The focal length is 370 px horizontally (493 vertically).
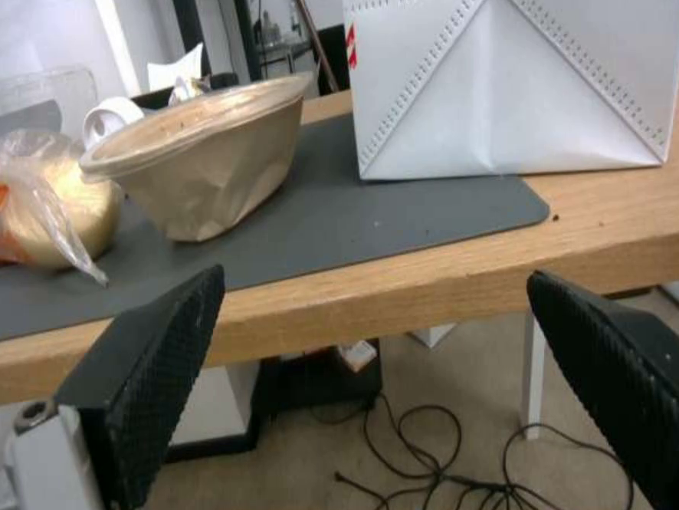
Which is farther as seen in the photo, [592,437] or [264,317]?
[592,437]

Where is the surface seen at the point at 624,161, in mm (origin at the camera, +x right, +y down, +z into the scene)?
(167, -41, 214)

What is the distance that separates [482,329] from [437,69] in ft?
3.874

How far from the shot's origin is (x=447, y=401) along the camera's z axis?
1.090m

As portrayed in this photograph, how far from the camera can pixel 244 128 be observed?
240mm

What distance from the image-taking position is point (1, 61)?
77.5cm

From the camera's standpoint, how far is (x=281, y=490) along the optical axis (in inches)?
38.93

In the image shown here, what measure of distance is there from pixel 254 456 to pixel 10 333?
37.05 inches

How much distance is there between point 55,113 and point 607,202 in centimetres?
63.3

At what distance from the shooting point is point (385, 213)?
24.8 cm

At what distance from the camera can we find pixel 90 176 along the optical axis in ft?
0.700

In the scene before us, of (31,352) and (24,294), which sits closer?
(31,352)

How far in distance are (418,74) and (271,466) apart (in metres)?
1.000

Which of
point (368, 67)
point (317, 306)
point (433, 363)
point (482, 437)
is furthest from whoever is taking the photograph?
point (433, 363)

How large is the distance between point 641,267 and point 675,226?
20mm

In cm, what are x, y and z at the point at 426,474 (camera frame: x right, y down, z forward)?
(22.1, 41.9, 93.3)

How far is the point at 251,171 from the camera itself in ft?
0.878

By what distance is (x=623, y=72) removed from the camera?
201 millimetres

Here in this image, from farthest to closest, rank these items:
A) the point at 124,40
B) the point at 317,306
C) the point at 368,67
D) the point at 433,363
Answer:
the point at 433,363 > the point at 124,40 > the point at 368,67 > the point at 317,306

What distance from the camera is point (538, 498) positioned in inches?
32.05

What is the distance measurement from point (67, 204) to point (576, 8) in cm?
34.8

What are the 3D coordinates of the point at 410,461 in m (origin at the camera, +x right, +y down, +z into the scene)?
(0.187, 0.409, 0.969)
